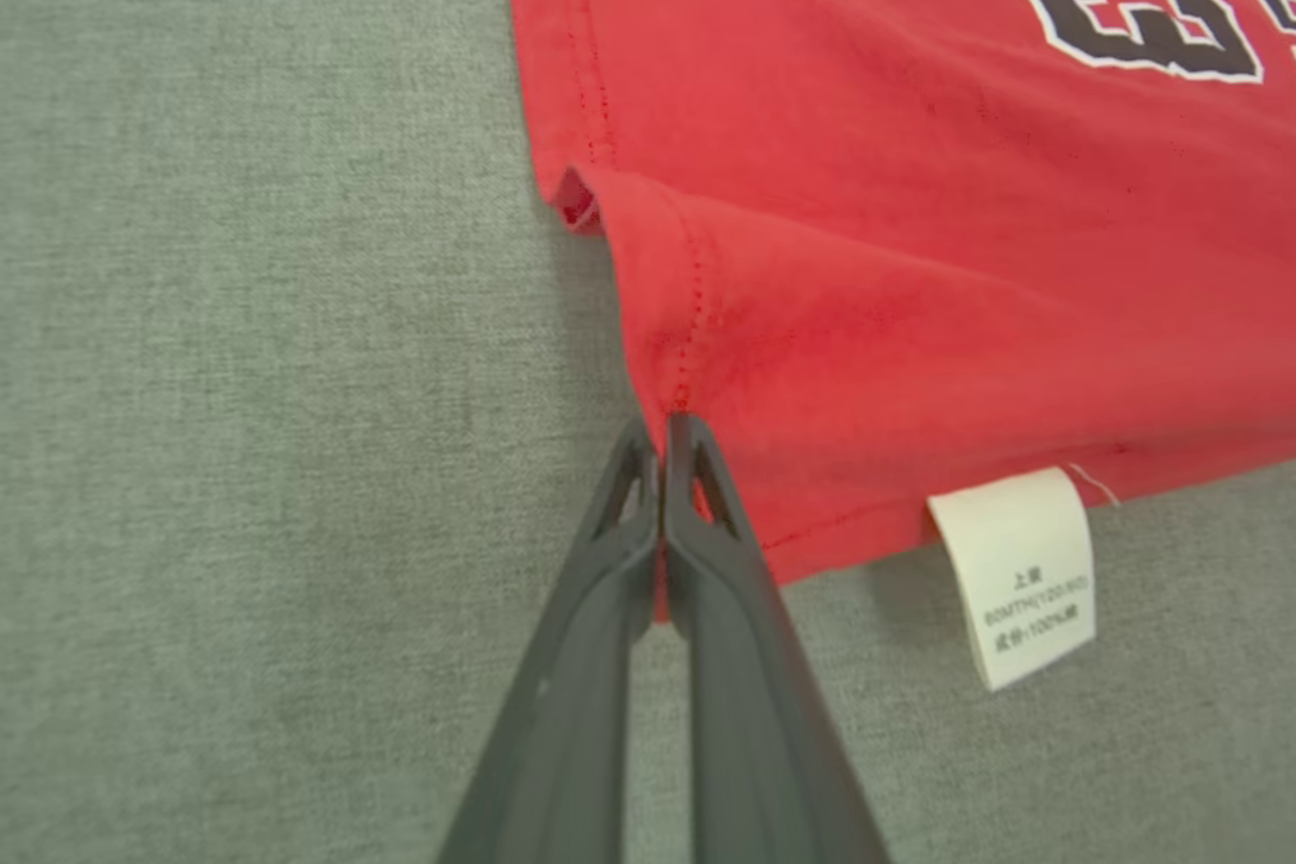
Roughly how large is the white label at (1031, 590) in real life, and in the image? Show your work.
True span ~ 3.1 cm
Edges: (999, 481), (1053, 663)
Apparent span = sqrt((1053 - 999)**2 + (663 - 481)**2) = 190 px
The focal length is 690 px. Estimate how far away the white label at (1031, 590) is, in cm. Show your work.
Distance = focal length * true span / apparent span = 690 * 3.1 / 190 = 11.3 cm
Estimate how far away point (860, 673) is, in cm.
12.5
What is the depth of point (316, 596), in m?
0.112
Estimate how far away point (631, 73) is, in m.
0.151
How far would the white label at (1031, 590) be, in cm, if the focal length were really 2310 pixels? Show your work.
Distance = focal length * true span / apparent span = 2310 * 3.1 / 190 = 37.7 cm
